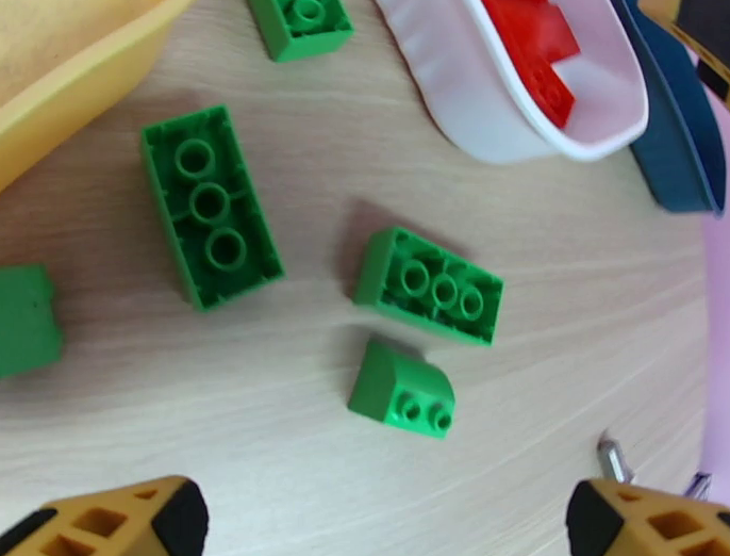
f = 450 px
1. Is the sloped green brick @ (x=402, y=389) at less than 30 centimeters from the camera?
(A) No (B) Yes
(B)
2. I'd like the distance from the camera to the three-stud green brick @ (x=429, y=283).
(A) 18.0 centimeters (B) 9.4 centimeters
(A)
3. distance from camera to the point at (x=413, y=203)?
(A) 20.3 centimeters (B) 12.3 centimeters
(A)
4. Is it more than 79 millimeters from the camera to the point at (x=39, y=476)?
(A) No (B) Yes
(B)
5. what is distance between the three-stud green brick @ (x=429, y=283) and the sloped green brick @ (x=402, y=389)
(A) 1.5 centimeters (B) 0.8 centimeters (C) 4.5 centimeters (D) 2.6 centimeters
(C)
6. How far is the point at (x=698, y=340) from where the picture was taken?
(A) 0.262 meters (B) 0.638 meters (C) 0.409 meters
(C)
